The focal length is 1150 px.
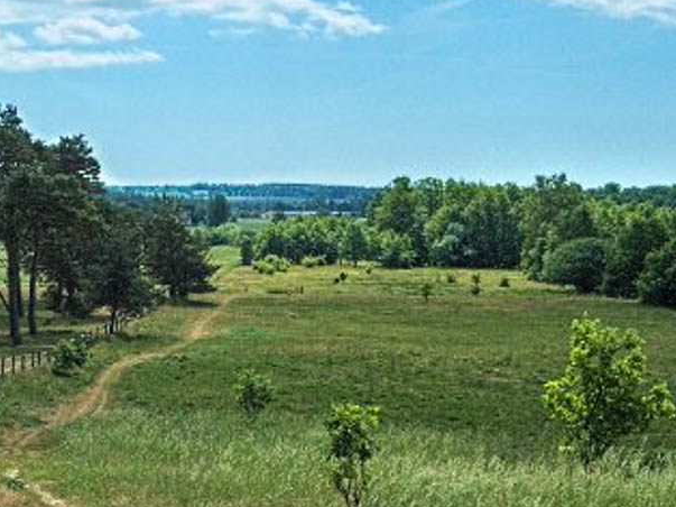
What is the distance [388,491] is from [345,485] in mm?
709

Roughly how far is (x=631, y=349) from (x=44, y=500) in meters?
11.0

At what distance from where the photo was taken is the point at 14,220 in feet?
206

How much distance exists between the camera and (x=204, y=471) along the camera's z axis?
19.6m

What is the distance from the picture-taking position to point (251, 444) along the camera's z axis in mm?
26411

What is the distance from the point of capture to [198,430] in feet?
107

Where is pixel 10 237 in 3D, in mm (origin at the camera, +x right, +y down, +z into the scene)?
(-18766, -932, 63867)

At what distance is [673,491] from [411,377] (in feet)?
160

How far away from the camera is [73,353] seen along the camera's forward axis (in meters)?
51.5

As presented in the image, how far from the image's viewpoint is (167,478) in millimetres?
18861

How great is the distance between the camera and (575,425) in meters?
21.9

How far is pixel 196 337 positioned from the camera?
79.2 meters

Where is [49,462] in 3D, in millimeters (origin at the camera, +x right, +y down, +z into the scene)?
(-5874, 4283, 22813)

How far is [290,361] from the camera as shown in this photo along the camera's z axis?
218 feet

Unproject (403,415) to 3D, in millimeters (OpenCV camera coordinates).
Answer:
(2477, 6711, 48834)
